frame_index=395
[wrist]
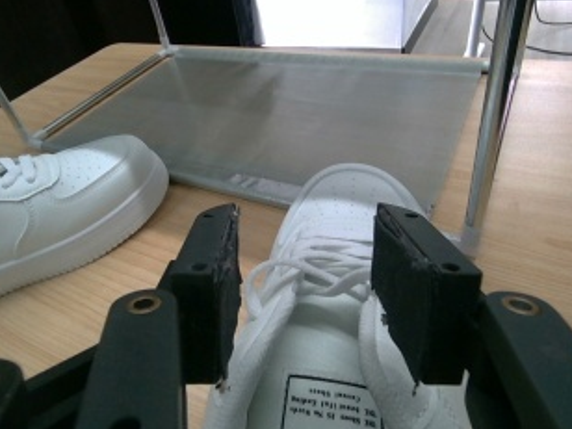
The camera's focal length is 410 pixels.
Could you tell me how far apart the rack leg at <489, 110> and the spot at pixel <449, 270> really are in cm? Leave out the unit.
15.1
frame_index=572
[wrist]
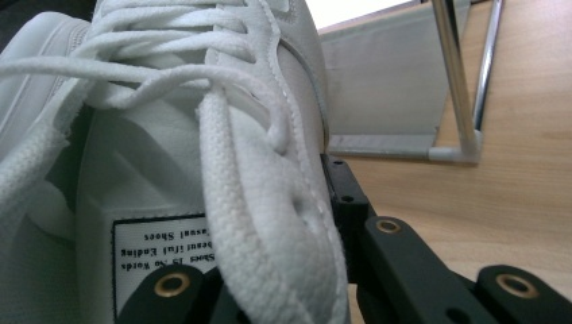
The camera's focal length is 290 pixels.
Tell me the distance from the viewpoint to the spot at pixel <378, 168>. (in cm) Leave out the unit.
26.9
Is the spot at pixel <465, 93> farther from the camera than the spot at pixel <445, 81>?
no
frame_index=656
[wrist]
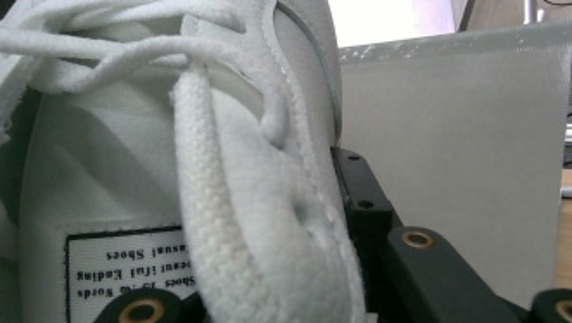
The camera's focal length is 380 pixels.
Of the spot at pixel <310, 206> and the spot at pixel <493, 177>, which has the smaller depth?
spot at pixel <310, 206>
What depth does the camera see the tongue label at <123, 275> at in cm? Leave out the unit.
9.0
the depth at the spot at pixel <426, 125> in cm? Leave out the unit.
26.4
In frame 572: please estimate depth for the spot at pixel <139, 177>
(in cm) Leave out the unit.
9.4
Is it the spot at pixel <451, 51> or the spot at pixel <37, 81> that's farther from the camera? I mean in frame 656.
spot at pixel <451, 51>
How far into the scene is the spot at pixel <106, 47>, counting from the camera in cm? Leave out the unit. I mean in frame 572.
8.8
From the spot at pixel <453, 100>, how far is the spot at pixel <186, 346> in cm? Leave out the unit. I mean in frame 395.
38.9
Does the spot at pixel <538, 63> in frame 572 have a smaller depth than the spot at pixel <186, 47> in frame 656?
no
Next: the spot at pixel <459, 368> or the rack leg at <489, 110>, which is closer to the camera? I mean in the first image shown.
spot at pixel <459, 368>
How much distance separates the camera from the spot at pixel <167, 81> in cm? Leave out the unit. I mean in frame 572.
8.1
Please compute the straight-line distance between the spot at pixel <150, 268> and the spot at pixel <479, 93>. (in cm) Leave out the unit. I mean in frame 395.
34.3
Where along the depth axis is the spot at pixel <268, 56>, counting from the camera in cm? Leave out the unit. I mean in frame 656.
8.4
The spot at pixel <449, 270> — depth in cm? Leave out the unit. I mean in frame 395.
7.5
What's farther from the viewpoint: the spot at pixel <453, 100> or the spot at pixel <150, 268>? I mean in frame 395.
spot at pixel <453, 100>
